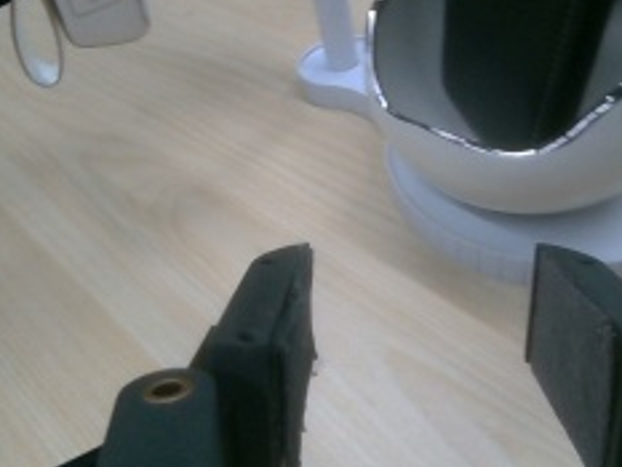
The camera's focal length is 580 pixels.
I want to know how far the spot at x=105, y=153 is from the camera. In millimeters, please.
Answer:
It's about 369mm away.
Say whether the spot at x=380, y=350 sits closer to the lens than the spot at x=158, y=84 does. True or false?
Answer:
True.
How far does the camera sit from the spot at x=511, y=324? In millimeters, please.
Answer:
The camera is 226mm from the spot at x=511, y=324.
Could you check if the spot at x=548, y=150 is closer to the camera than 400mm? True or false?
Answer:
True.
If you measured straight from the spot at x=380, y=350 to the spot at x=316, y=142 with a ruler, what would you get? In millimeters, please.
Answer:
Straight line: 143mm.
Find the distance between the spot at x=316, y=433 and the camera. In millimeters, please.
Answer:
214mm from the camera.
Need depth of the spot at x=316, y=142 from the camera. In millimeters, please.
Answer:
About 332mm from the camera.
